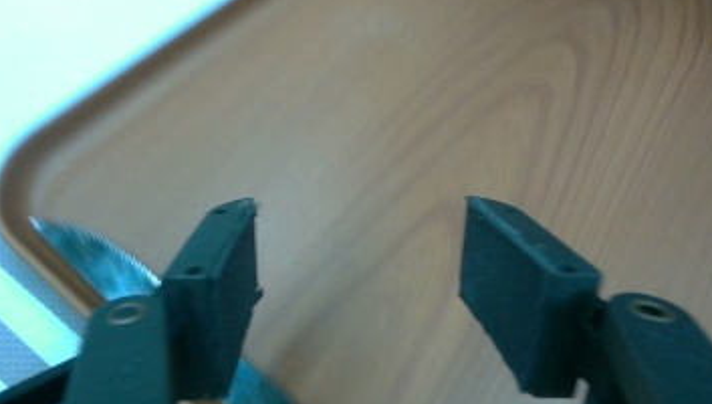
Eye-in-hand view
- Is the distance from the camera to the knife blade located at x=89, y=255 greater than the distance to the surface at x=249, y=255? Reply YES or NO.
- YES.
